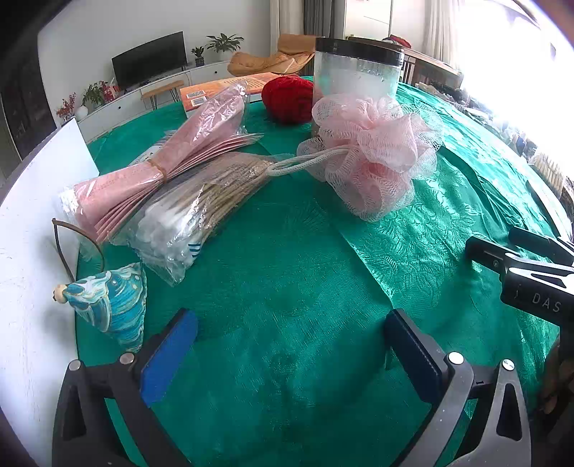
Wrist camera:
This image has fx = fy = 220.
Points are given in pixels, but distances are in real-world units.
Straight-line distance, the spot at (377, 355) to the spot at (259, 103): 14.5 inches.
Between the spot at (305, 240) and the spot at (456, 112), the distance is 25.6 inches.
The distance separating the spot at (229, 322) and the spot at (437, 307) is roughly 4.9 inches.
The z-distance from the camera to the spot at (259, 103) is 12.0 inches.
Along the camera's viewing axis, the spot at (305, 240) is 5.6 inches out.
The spot at (437, 307) appears at a camera distance of 4.4 inches.
The spot at (456, 112) has a depth from the camera of 15.9 inches.
The spot at (206, 351) has a depth from the camera of 3.9 inches.
